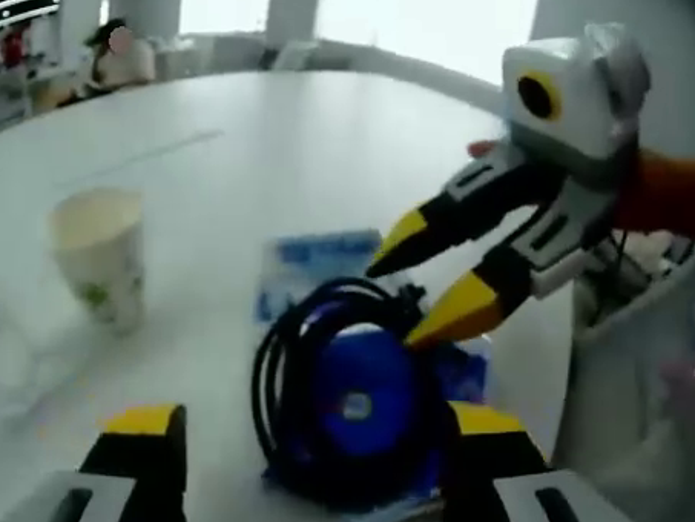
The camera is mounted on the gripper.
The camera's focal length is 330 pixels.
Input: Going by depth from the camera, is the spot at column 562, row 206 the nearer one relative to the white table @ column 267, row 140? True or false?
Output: True
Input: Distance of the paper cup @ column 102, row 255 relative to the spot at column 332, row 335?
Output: ~12.7 centimeters
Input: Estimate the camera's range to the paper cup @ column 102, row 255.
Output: Maybe 13.4 centimeters.
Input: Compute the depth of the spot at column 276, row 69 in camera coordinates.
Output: Close to 124.6 centimeters.
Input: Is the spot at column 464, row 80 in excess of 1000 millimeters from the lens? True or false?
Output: True
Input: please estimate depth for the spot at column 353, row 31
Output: Depth: 223.4 centimeters.
